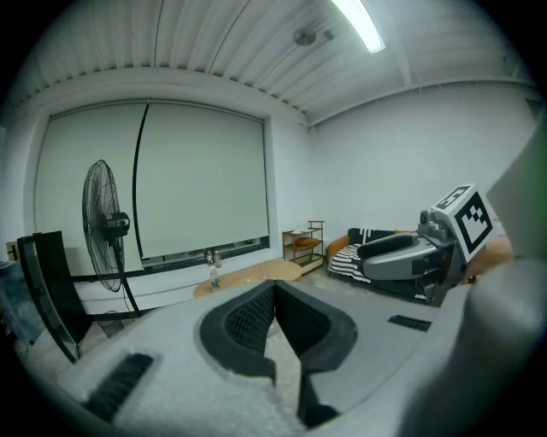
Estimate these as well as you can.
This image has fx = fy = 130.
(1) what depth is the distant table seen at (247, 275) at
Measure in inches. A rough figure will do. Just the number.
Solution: 46
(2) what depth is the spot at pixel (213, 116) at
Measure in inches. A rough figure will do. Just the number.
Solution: 57
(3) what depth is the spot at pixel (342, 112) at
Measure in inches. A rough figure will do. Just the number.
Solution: 74
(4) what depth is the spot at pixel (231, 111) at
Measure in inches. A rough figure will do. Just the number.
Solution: 62
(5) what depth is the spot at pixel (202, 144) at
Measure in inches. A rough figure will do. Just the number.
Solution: 56
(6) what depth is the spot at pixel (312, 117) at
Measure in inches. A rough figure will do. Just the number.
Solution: 87
